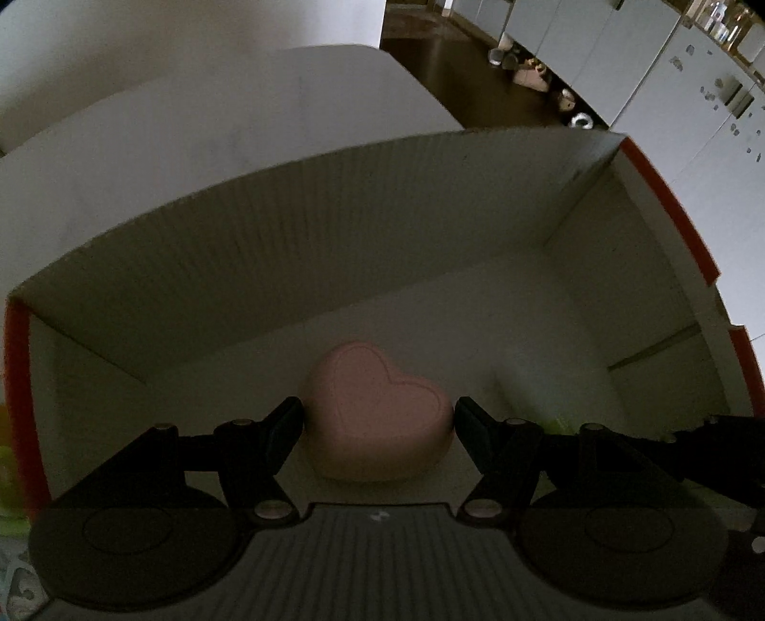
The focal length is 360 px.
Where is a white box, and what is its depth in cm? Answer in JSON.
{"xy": [286, 229], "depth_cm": 12.3}
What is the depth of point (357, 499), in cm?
15.9
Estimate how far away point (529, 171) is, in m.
0.147
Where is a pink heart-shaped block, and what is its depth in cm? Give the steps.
Position in the image: (377, 413)
Opposite edges: (305, 416), (452, 405)
Apparent size = √((452 - 305)² + (416 - 405)²) = 147 px
Physical size ≈ 6.1 cm
Depth = focal length × physical size / apparent size = 360 × 6.1 / 147 = 14.9 cm
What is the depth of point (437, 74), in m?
1.595
